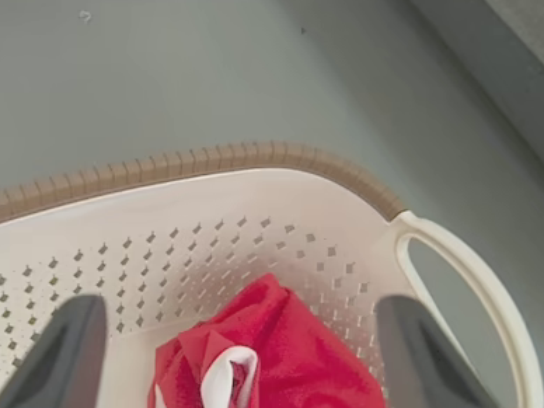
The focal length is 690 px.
The camera is separated from the spot at pixel (6, 348) by 35.4cm.
Taking depth into account, the spot at pixel (345, 368) and the spot at pixel (244, 104) are 27.1cm apart.
The photo places the spot at pixel (309, 86) at a depth of 58.2cm.
The scene depth at the spot at pixel (244, 104) is 55.2cm.
The spot at pixel (478, 119) is at a depth of 61.4cm.
The camera is separated from the spot at pixel (150, 114) by 52.2cm.
The Euclidean distance from the spot at pixel (150, 114) to the spot at pixel (309, 86) measures 14.1cm.
